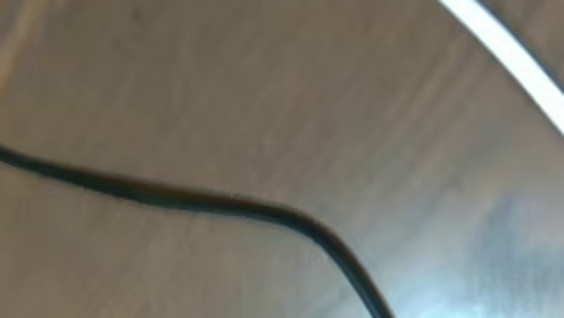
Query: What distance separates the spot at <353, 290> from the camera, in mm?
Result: 264 mm
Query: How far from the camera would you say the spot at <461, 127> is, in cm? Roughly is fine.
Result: 25 cm
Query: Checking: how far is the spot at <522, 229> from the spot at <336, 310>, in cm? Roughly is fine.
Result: 8 cm
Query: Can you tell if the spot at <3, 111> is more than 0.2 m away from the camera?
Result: yes
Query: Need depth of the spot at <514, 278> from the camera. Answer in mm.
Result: 253 mm
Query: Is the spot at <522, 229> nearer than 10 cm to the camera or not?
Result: no
